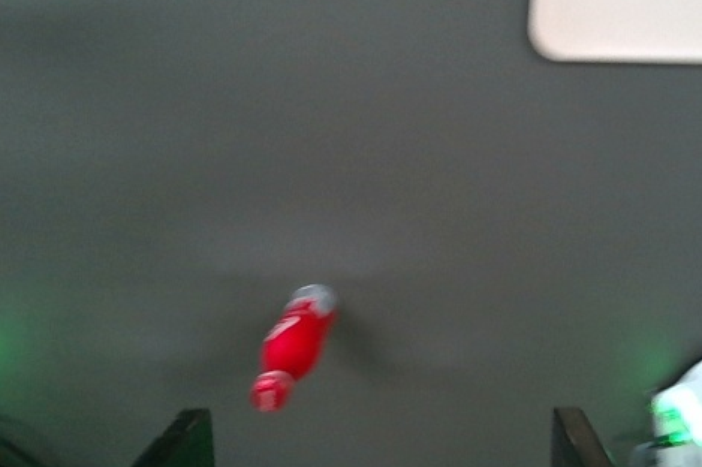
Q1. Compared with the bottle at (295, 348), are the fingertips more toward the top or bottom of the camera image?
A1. bottom

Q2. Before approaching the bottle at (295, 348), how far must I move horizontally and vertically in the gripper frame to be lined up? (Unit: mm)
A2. left: 102, down: 116

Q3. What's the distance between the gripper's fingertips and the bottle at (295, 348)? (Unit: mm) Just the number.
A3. 407

